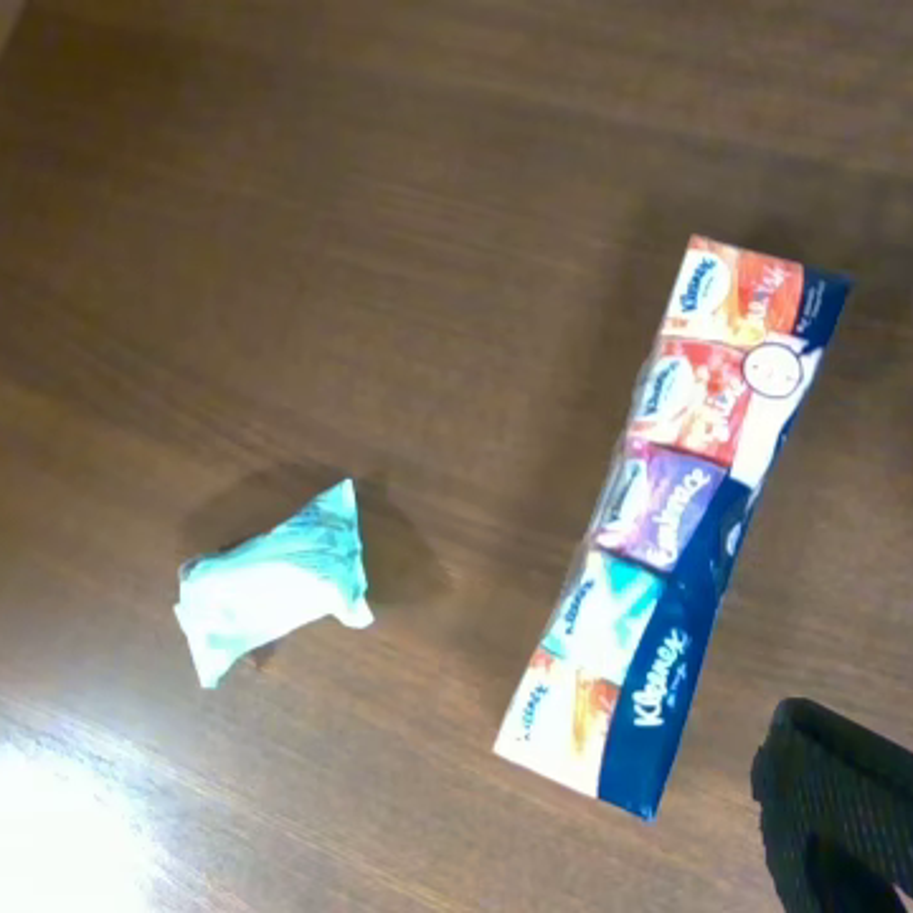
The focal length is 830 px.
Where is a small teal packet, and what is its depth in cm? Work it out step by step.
Location: (259, 587)
Edges: (180, 622), (361, 550)
Span in pixels = sqrt((361 - 180)^2 + (622 - 550)^2) = 195 px
Physical span ≈ 10.8 cm
Depth = focal length * physical span / span in pixels = 830 * 10.8 / 195 = 46.0 cm
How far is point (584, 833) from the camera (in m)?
0.408
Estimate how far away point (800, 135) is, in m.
0.451
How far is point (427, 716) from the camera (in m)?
0.440
